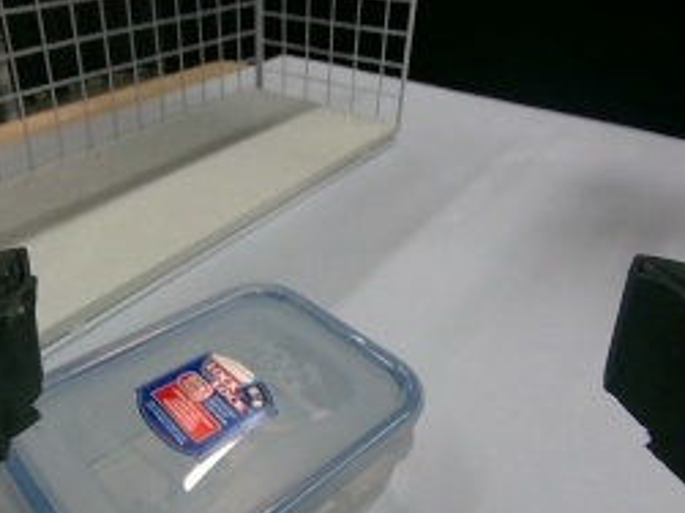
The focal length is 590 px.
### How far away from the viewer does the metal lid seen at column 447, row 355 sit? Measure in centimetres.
I don't see a metal lid.

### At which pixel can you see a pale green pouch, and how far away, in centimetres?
I don't see any pale green pouch in this image.

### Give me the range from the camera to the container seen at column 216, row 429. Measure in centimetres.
about 18 cm

